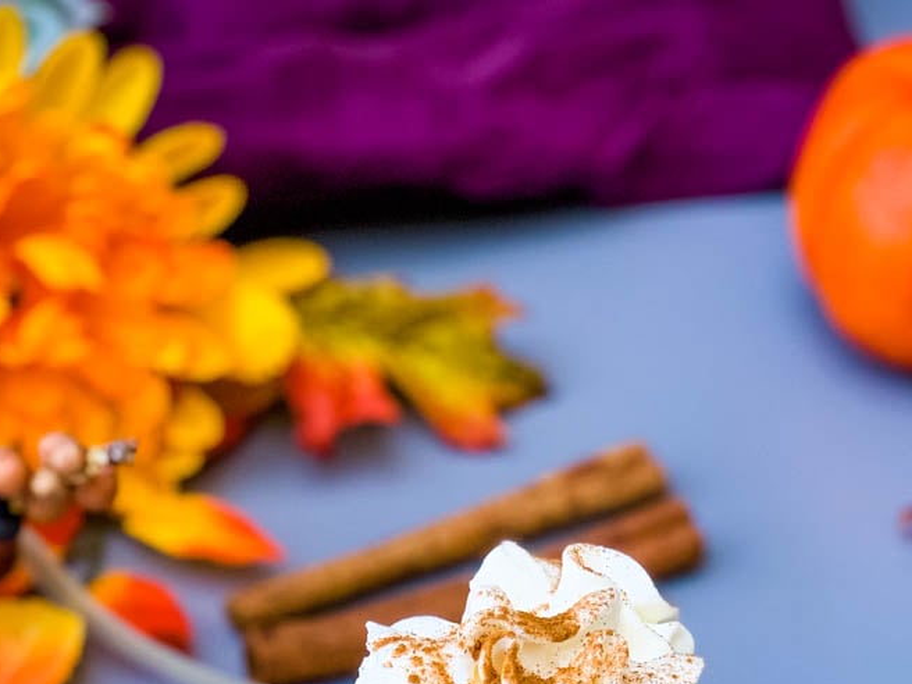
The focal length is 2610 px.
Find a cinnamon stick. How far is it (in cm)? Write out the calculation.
Location: (446, 598)
Endpoints: (250, 661), (693, 523)
Span in pixels = √((693 - 250)² + (661 - 523)²) = 464 px
Actual span ≈ 8.8 cm
Distance = focal length × actual span / span in pixels = 2610 × 8.8 / 464 = 49.5 cm
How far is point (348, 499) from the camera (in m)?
0.547
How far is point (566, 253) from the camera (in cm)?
64.9
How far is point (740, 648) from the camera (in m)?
0.492
